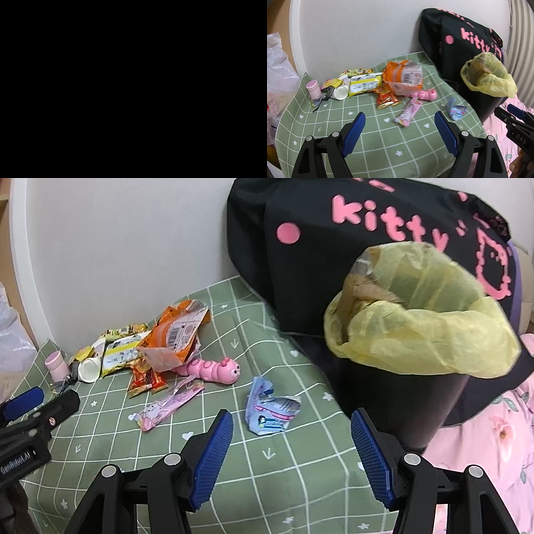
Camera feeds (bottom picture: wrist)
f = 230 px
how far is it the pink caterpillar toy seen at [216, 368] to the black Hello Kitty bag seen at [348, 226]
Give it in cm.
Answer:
31.9
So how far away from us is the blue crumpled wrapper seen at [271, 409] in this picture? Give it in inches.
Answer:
11.0
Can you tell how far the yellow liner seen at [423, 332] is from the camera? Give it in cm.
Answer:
19.0
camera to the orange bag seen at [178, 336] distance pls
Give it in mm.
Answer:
321
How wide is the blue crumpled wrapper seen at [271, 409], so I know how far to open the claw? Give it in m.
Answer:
0.059
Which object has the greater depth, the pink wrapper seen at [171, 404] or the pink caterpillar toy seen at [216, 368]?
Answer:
pink caterpillar toy
